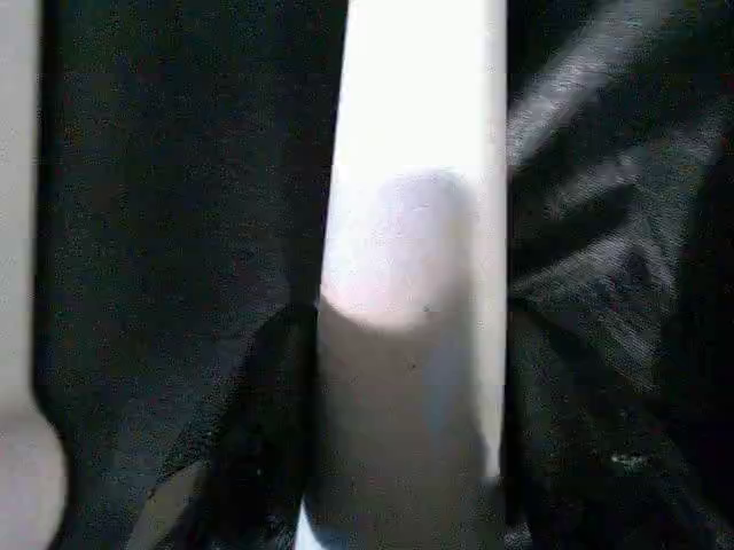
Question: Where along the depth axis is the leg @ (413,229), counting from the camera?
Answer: ~3.4 inches.

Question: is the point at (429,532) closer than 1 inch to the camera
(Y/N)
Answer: N.

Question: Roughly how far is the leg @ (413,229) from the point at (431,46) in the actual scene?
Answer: ~1.6 inches.

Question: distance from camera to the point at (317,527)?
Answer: ~3.3 inches.

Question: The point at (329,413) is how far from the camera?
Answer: ~3.4 inches.

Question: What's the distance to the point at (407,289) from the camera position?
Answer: ~3.3 inches.

